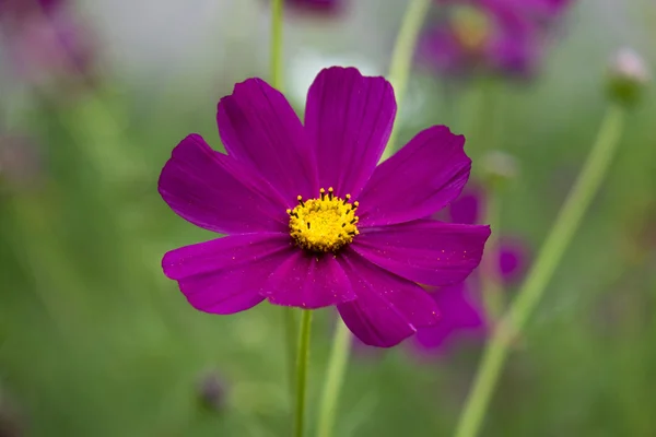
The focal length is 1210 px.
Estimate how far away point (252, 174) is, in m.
0.272
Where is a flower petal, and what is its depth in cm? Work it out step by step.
Location: (424, 250)
Edge pixels: (351, 247), (482, 251)
Size in the image = sqrt((482 - 351)**2 + (251 - 247)**2) = 131 px
Physical size ~ 2.8 cm
Distance = focal length * physical size / size in the image = 1210 * 2.8 / 131 = 25.9 cm
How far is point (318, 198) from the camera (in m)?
0.280
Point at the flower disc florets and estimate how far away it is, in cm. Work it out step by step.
Location: (324, 222)
Edge pixels: (290, 229), (355, 215)
Size in the image = sqrt((355 - 290)**2 + (229 - 215)**2) = 66 px
Physical size ~ 1.5 cm
Distance = focal length * physical size / size in the image = 1210 * 1.5 / 66 = 27.5 cm
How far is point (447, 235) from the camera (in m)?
0.259
